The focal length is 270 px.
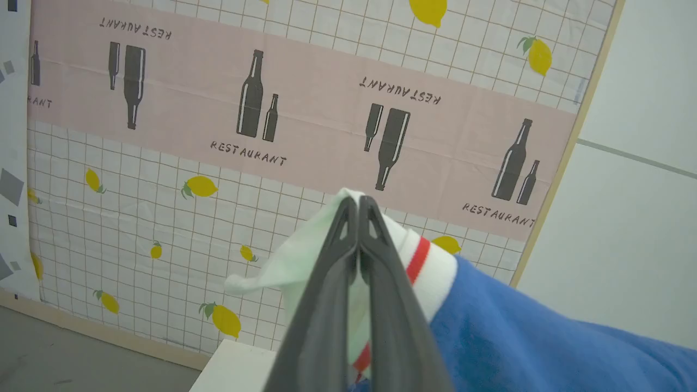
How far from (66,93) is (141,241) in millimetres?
392

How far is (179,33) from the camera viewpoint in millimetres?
549

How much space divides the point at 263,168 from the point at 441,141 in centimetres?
40.5

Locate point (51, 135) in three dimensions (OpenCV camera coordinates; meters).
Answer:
(-0.722, -0.123, 0.613)

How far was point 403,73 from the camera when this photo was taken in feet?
1.821

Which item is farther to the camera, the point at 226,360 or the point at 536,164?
the point at 226,360

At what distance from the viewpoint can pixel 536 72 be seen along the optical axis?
54.7 centimetres

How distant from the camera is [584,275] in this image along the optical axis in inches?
32.59

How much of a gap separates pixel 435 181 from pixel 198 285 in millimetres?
654

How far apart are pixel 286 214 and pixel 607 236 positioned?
0.980 meters

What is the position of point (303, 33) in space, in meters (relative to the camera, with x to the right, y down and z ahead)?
(-0.090, -0.314, 0.543)

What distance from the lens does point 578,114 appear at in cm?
56.2

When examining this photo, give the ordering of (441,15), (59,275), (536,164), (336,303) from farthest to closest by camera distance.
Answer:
(59,275)
(536,164)
(441,15)
(336,303)

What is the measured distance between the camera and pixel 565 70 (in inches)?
21.47

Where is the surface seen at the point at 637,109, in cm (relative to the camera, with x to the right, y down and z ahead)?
(82.7, -21.8, 71.1)

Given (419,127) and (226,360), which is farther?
(226,360)

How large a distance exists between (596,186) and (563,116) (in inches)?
14.59

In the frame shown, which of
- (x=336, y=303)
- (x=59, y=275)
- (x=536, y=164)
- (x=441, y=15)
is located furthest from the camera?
(x=59, y=275)

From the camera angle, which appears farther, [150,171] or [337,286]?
[150,171]

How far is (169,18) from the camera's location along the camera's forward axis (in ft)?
1.782

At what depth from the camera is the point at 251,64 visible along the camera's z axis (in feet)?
1.833

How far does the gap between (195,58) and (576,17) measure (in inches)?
31.56

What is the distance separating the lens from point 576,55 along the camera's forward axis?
0.538 m
